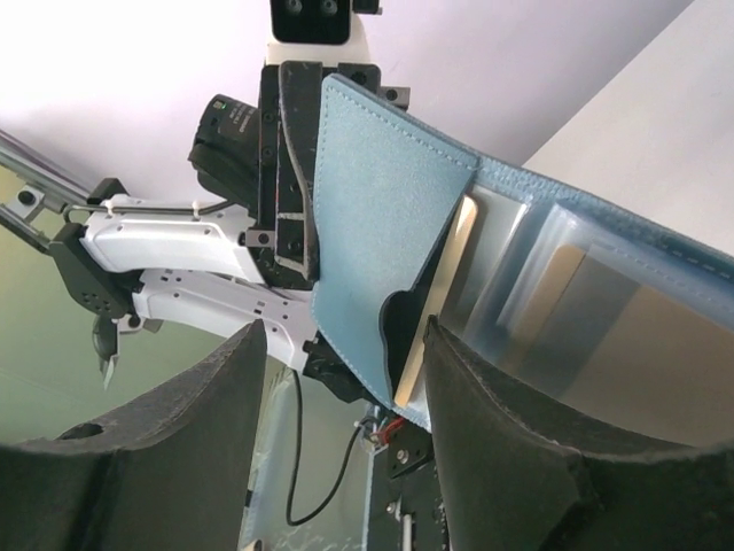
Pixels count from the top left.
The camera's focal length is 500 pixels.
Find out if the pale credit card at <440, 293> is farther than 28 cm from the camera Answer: no
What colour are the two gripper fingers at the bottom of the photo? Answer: Dark grey
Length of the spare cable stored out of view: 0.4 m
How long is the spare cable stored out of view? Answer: 0.4 m
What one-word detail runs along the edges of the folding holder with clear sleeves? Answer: Stitching
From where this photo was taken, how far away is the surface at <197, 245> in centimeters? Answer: I'd estimate 41.8 cm.
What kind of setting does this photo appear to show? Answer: A robotics workspace
